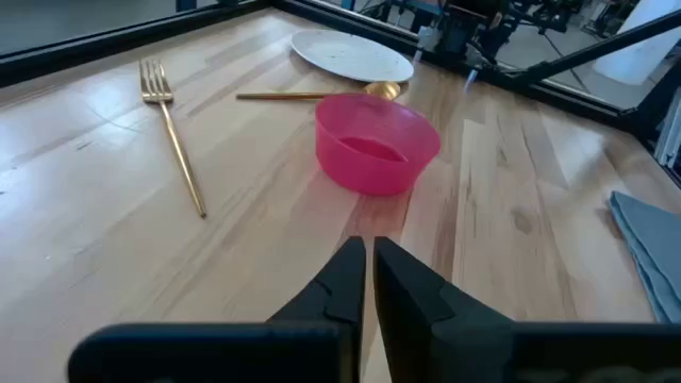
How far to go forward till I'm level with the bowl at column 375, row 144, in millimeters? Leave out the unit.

277

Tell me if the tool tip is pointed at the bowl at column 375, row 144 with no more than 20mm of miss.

No.

